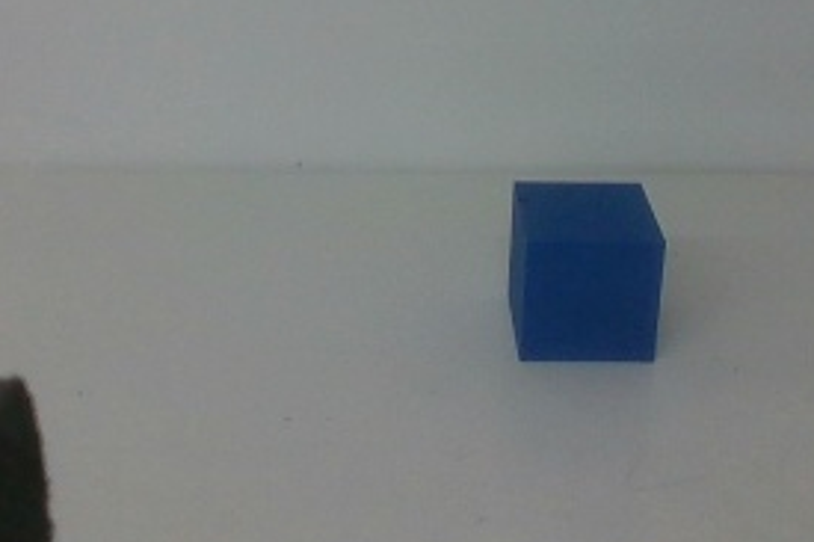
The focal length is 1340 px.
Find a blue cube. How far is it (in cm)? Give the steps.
Position in the image: (587, 238)
Opposite edges: (585, 358), (589, 183)
Apparent size = √((589 − 585)² + (358 − 183)²) = 175 px
Actual size ≈ 6.9 cm
Distance = focal length × actual size / apparent size = 1340 × 6.9 / 175 = 52.8 cm
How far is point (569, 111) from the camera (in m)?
0.651
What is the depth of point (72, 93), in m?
0.648
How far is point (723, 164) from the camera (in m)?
0.661
